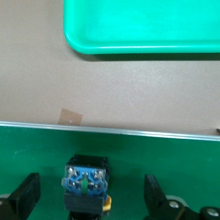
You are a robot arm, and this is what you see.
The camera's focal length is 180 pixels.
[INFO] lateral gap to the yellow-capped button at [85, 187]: left 0.5 cm
